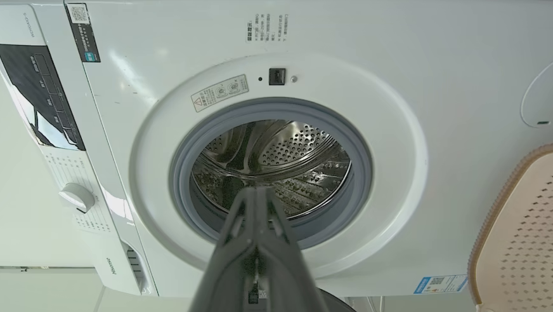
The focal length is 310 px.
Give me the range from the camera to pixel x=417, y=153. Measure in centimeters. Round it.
51 centimeters
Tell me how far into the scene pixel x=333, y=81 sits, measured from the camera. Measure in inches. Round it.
17 inches
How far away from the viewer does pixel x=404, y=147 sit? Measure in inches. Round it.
20 inches
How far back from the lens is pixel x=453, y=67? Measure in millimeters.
422 millimeters
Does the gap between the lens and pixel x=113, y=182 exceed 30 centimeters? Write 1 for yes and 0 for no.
1
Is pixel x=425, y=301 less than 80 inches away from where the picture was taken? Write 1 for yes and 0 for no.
1
